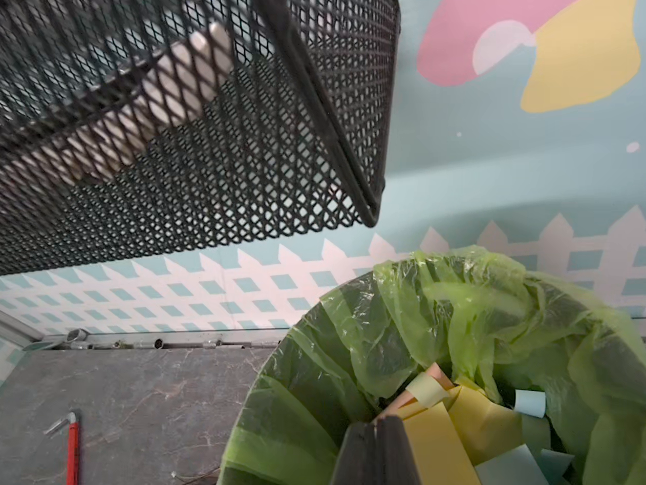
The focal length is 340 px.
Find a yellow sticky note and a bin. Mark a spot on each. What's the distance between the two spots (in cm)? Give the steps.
Yellow sticky note: at (485, 422), depth ≈ 25.3 cm
Bin: at (512, 328), depth ≈ 20.3 cm
Offset across the image ≈ 7.4 cm
Depth offset = 25.3 - 20.3 = 5.0 cm
Distance = sqrt(offset across the image^2 + depth offset^2) = sqrt(7.4^2 + 5.0^2) = 8.9 cm
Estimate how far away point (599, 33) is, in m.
0.216
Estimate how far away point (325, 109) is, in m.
0.083
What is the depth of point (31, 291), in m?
0.595
